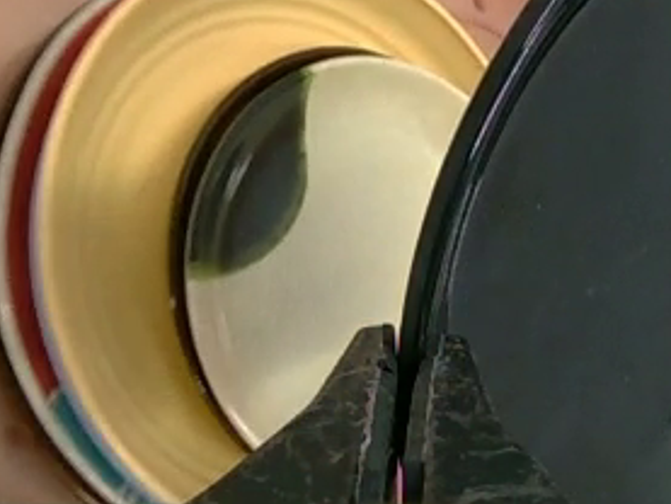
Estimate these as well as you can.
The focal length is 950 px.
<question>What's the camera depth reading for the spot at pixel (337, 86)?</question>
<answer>Approx. 31.9 cm</answer>
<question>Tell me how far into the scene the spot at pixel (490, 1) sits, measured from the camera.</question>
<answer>Approx. 45.4 cm</answer>
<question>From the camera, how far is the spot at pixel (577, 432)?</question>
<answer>Approx. 18.8 cm</answer>
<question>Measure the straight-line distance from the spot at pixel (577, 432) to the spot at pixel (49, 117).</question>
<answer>Approx. 16.6 cm</answer>
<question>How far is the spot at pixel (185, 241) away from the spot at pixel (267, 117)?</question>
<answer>Approx. 4.8 cm</answer>
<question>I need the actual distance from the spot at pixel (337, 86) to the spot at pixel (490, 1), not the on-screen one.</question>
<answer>Approx. 16.8 cm</answer>
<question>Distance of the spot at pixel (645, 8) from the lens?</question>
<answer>Approx. 15.0 cm</answer>
